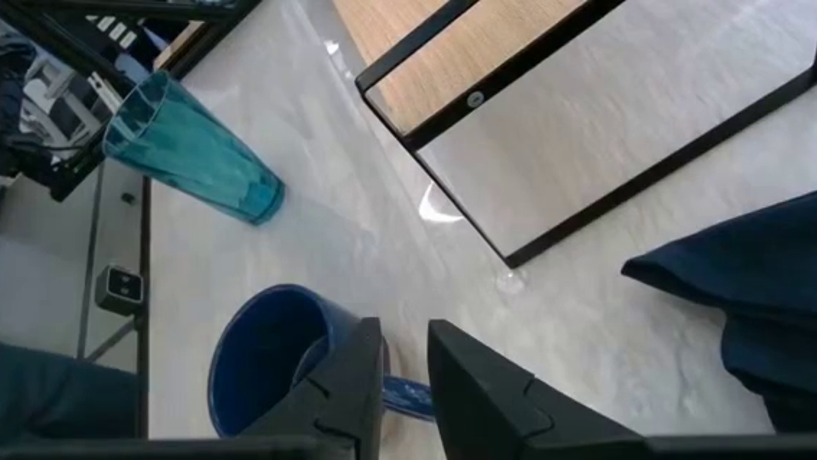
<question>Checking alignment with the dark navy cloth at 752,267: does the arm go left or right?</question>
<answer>Going by the photo, right.</answer>
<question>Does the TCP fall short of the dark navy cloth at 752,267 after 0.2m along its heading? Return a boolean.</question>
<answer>false</answer>
